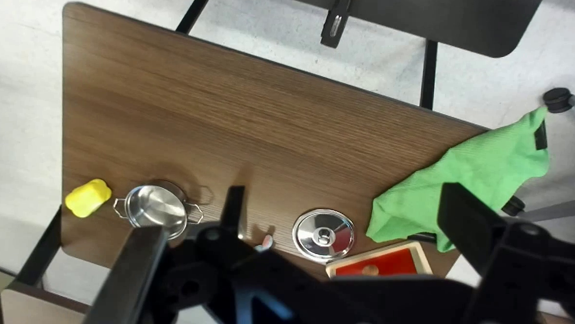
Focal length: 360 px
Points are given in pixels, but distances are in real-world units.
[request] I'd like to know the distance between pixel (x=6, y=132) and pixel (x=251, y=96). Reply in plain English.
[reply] The vector from pixel (x=6, y=132) to pixel (x=251, y=96) has a length of 164.6 centimeters.
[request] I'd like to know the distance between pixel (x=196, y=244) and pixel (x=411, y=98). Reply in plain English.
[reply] The vector from pixel (x=196, y=244) to pixel (x=411, y=98) has a length of 120.6 centimeters.
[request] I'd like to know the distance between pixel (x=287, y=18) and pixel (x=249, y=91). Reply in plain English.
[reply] The vector from pixel (x=287, y=18) to pixel (x=249, y=91) has a length of 76.3 centimeters.
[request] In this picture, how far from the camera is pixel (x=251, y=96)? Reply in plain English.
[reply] The camera sees pixel (x=251, y=96) at a depth of 48.1 centimeters.
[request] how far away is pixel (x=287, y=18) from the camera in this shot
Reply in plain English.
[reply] From the lens, pixel (x=287, y=18) is about 114.5 centimeters away.
